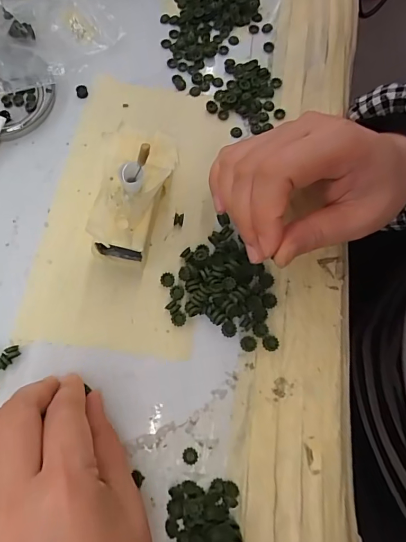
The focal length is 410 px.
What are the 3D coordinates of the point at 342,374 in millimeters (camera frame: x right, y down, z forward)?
(78, 58, 257)

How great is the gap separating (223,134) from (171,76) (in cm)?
6.5

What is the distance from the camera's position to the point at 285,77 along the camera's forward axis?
1.002ft

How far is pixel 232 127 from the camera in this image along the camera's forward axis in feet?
0.96

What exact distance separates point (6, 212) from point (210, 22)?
0.22 m

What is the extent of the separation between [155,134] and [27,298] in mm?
131

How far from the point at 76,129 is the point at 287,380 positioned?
0.716 ft

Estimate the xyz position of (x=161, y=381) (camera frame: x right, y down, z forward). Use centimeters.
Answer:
(-2.7, 6.3, 24.2)

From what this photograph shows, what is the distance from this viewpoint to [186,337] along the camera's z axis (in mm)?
250

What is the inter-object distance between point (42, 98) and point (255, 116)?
159mm

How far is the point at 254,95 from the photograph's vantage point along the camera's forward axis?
297 millimetres

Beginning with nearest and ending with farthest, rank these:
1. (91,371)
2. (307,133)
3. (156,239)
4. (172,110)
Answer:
(307,133)
(91,371)
(156,239)
(172,110)

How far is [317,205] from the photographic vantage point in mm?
235

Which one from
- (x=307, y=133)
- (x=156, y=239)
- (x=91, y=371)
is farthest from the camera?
(x=156, y=239)

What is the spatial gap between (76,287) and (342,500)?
187 millimetres

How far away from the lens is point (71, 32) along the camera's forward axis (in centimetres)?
29.8

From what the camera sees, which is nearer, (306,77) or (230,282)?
(230,282)

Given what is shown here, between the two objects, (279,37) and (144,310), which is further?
(279,37)

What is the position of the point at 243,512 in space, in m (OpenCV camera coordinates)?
(0.018, 0.123, 0.227)

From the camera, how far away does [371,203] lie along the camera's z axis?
0.736ft

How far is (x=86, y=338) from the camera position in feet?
0.79

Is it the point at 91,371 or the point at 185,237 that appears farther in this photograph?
the point at 185,237

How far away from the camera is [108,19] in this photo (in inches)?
11.57
